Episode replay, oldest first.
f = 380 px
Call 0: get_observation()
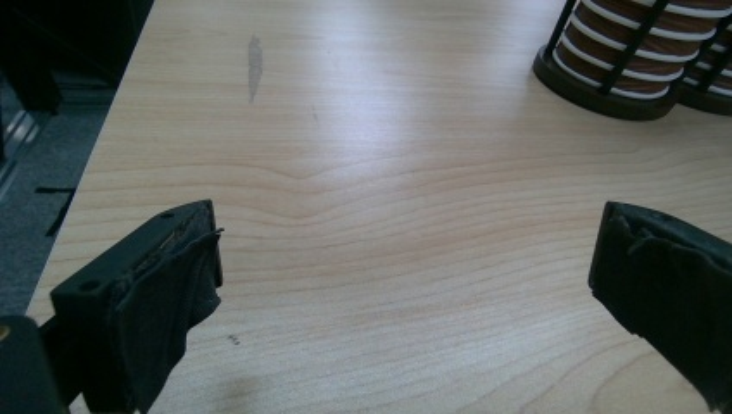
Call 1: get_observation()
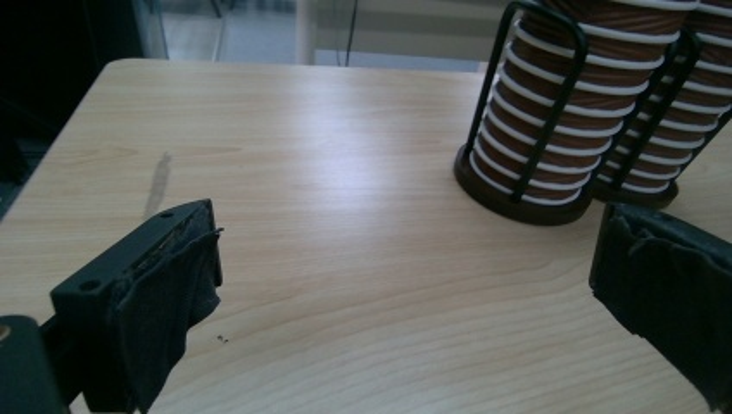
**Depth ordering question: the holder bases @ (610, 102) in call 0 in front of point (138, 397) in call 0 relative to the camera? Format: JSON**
{"value": false}

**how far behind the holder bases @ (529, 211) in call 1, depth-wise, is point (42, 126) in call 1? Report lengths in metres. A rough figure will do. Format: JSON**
{"value_m": 0.92}

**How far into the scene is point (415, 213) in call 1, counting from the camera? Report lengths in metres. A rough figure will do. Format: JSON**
{"value_m": 0.26}

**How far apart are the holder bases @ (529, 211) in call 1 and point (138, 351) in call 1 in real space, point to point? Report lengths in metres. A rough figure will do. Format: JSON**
{"value_m": 0.25}

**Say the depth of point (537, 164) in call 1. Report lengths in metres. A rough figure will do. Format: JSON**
{"value_m": 0.24}

